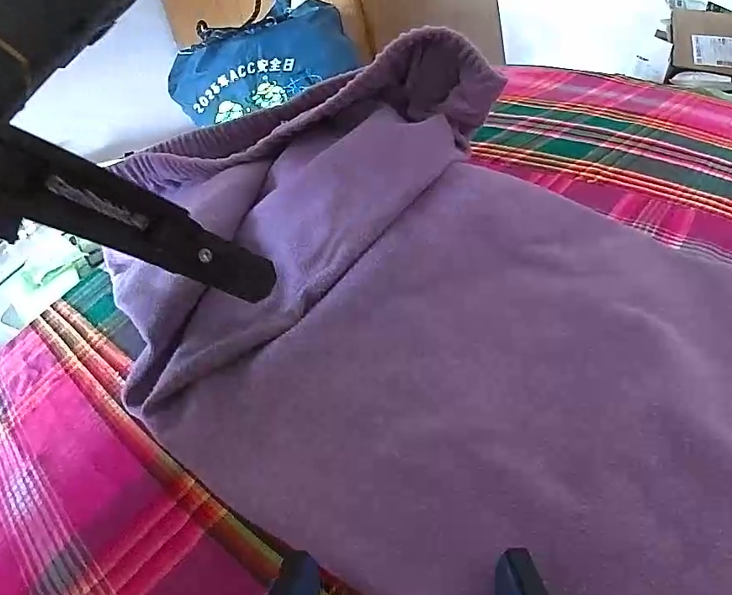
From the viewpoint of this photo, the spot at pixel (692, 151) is 12.2 in away.
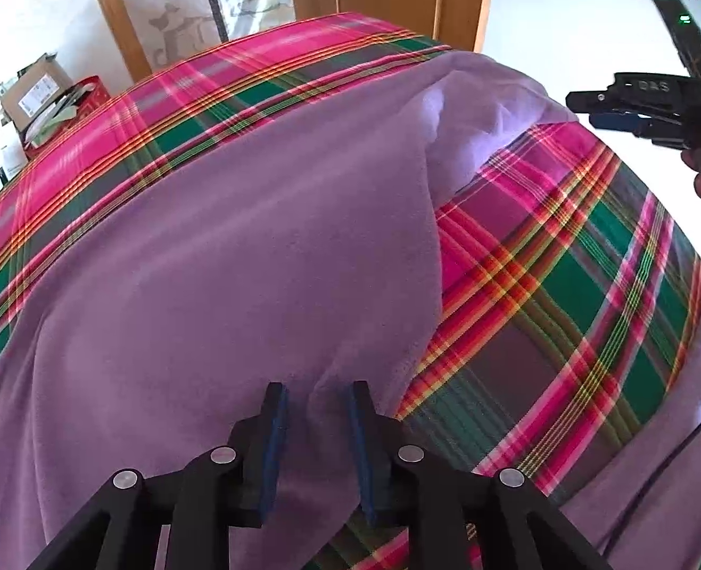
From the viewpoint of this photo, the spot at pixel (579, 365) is 5.1 in away.
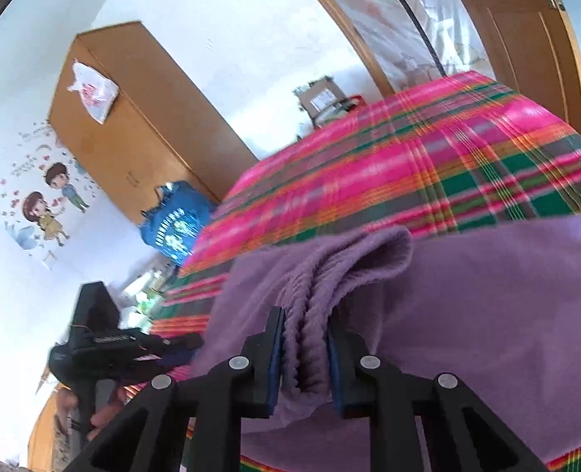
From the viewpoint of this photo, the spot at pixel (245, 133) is 63.6 in away.
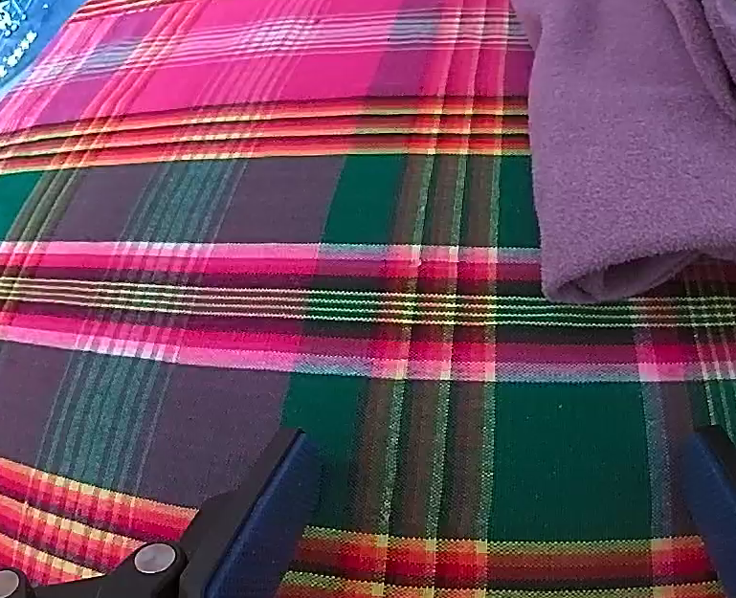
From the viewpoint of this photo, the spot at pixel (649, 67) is 4.9 in away.
